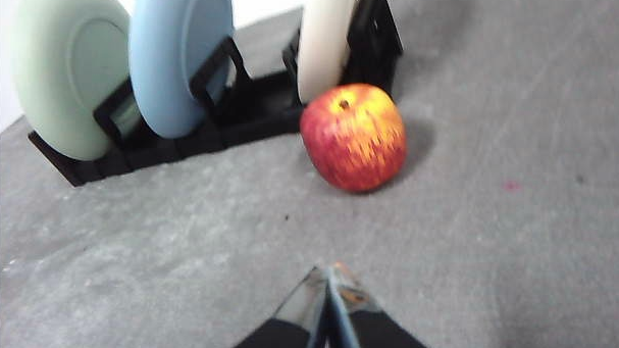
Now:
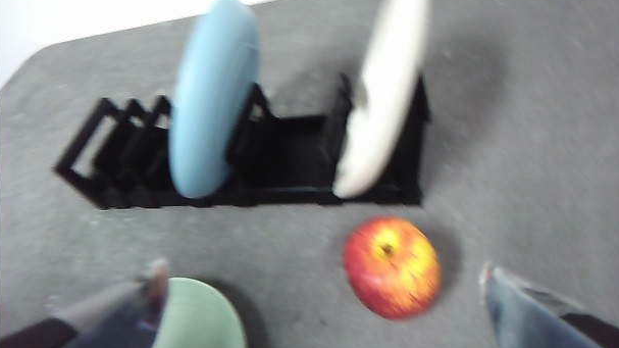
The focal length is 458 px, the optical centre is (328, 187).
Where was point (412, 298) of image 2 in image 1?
[373, 146]
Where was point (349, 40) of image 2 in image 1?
hidden
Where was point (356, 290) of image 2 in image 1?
[312, 150]
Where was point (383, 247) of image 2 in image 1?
[341, 104]
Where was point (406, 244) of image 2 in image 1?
[362, 93]
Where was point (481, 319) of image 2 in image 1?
[456, 176]
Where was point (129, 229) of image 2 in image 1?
[100, 194]
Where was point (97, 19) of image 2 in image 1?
hidden
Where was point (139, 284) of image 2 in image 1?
on the gripper
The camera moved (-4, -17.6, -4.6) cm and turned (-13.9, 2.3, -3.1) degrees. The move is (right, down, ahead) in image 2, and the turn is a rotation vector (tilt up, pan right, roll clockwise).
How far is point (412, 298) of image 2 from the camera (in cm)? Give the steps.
Match in image 1: (373, 146)
Lens distortion: small
Corrected for the turn = (373, 146) rotated by (13.9, -2.3, 3.1) degrees = (362, 32)
Parallax in y = 32 - 298 = -266 px
Pixels from centre = 32 - 187 = -155 px
Depth = (focal length * move down - pixels from centre * move ahead) / parallax = (458 * (-17.6) - (-155) * (-4.6)) / (-266) = (-8060.8 - 713) / (-266) = -8773.8 / (-266) = 33.0 cm
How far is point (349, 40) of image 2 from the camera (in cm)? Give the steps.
Match in image 1: hidden, so can't triangulate
Depth ~ 61.8 cm
